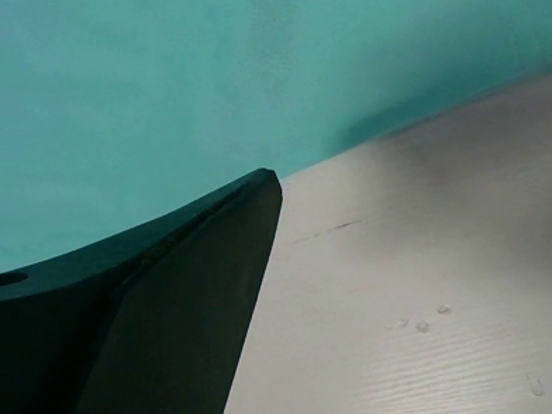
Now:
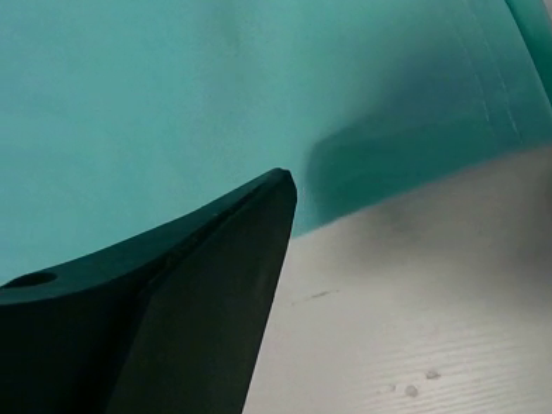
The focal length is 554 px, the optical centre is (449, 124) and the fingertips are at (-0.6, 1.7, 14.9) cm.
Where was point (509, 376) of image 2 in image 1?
[516, 312]
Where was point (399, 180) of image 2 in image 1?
[426, 110]
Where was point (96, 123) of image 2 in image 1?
[150, 49]
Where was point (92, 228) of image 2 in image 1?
[139, 153]
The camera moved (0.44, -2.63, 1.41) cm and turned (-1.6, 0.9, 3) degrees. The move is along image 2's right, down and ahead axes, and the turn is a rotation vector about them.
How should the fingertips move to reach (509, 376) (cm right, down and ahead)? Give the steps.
Match in image 1: (516, 312)
Lens distortion: small
Corrected for the turn = (516, 312) rotated by (1.6, -0.9, -3) degrees = (516, 291)
Disparity in y = 291 − 376 = -85 px
Pixels from centre = 291 − 124 = 167 px
Depth = (focal length × move down − pixels from centre × move ahead) / disparity = (554 × (-2.63) − 167 × 1.41) / (-85) = (-1457.02 − 235.47) / (-85) = -1692.49 / (-85) = 19.9 cm
Right of the camera = (x − centre x) × depth / focal length = (509 − 449) × 19.9 / 554 = 2.2 cm
Down from the camera = (y − centre y) × depth / focal length = (376 − 124) × 19.9 / 554 = 9.1 cm
From the fingertips = (right, down, depth) − fingertips = (2.2, 9.1, 19.9) − (-0.6, 1.7, 14.9) = (2.8, 7.4, 5.0) cm
If I closed now, would that point be between the fingertips? no
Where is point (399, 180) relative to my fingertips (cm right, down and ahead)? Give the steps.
Match in image 1: (426, 110)
Lens distortion: small
Corrected for the turn = (426, 110) rotated by (1.6, -0.9, -3) degrees = (416, 96)
Disparity in y = 96 − 180 = -84 px
Pixels from centre = 96 − 124 = -28 px
Depth = (focal length × move down − pixels from centre × move ahead) / disparity = (554 × (-2.63) − (-28) × 1.41) / (-84) = (-1457.02 − (-39.48)) / (-84) = -1417.54 / (-84) = 16.9 cm
Right of the camera = (x − centre x) × depth / focal length = (399 − 449) × 16.9 / 554 = -1.5 cm
Down from the camera = (y − centre y) × depth / focal length = (180 − 124) × 16.9 / 554 = 1.7 cm
From the fingertips = (right, down, depth) − fingertips = (-1.5, 1.7, 16.9) − (-0.6, 1.7, 14.9) = (-0.9, 0.0, 2.0) cm
If I closed now, would that point be between the fingertips? maybe
